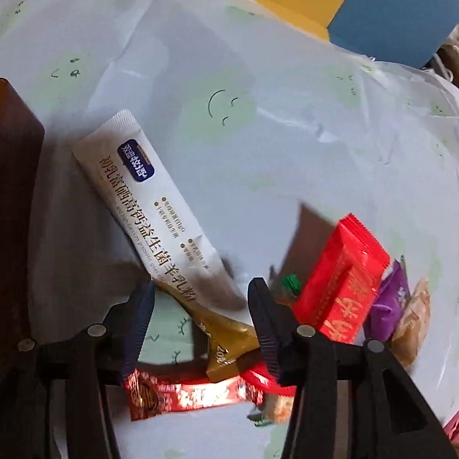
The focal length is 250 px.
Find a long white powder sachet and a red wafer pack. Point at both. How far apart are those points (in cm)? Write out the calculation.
Long white powder sachet: at (150, 213), depth ≈ 13.4 cm
Red wafer pack: at (343, 282), depth ≈ 12.3 cm
Difference in the image plane ≈ 11.7 cm
Depth difference = 13.4 - 12.3 = 1.1 cm
Distance = √(difference in the image plane² + depth difference²) = √(11.7² + 1.1²) = 11.8 cm
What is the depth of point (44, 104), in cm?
13.8
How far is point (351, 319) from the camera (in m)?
0.120
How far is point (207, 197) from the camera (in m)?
0.148
